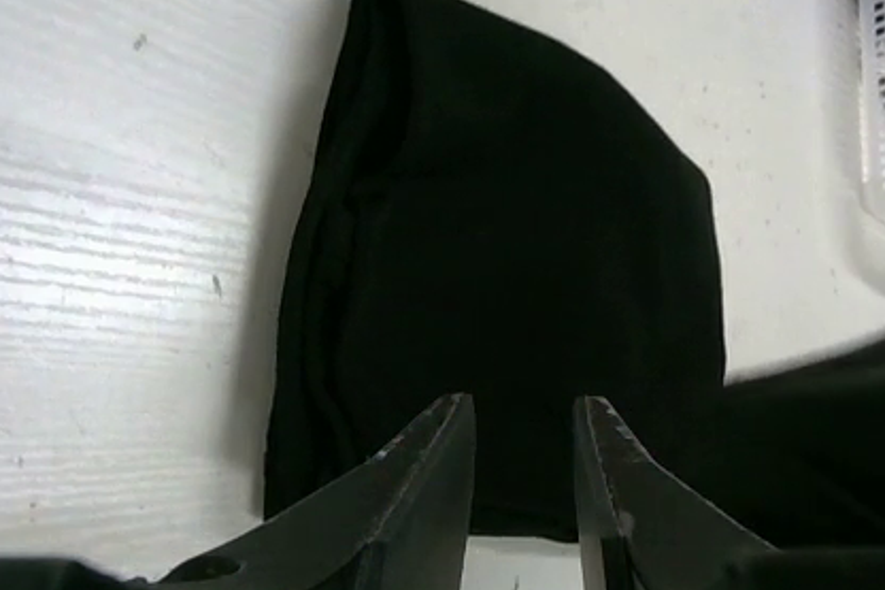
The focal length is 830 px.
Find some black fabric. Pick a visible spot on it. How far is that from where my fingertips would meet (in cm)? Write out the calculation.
Where the fingertips would meet: at (519, 415), depth ~ 14.9 cm
Black fabric: at (503, 246), depth ~ 28.6 cm
Ahead = object depth - fingertip depth = 28.6 - 14.9 = 13.7 cm
Right of the fingertips ~ -1.0 cm
Down from the fingertips ~ -4.3 cm
Total distance = sqrt(ahead**2 + right**2 + down**2) = sqrt(13.7**2 + (-1.0)**2 + (-4.3)**2) = 14.4 cm
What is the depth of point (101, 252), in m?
0.20
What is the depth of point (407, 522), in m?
0.09
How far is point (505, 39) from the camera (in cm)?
28.9
